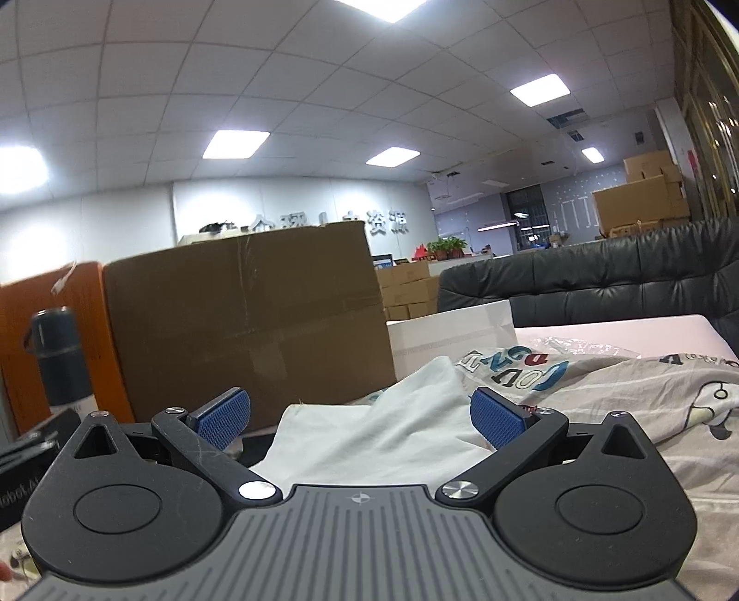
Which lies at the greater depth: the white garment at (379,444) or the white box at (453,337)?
The white box.
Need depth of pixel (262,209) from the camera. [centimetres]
426.5 centimetres.
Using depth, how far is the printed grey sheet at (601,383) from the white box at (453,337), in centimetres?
34.7 centimetres.
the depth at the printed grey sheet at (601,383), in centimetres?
25.4 centimetres.
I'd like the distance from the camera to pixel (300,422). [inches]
13.8 inches.
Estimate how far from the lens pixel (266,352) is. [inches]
18.4 inches.
